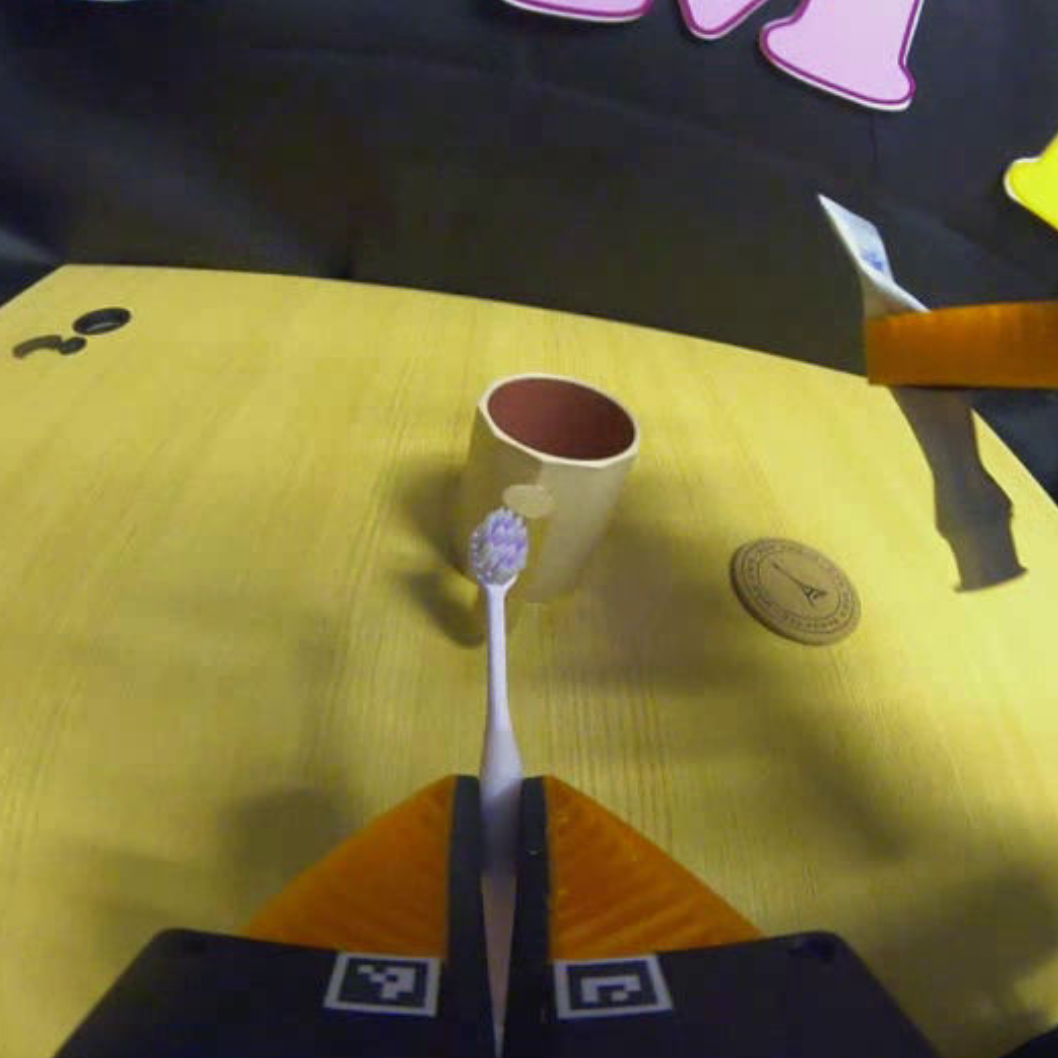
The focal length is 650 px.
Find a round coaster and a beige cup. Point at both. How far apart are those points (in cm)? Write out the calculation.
Round coaster: pixel (795, 585), depth ~ 37.2 cm
Beige cup: pixel (551, 423), depth ~ 33.3 cm
Difference in the image plane ~ 18.7 cm
Depth difference = 37.2 - 33.3 = 3.9 cm
Straight-line distance = sqrt(difference in the image plane**2 + depth difference**2) = sqrt(18.7**2 + 3.9**2) = 19.1 cm
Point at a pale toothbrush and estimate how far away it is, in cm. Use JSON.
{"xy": [496, 555], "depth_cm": 17.4}
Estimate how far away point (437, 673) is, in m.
0.283
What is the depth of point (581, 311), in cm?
60.0
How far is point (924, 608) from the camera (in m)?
0.378
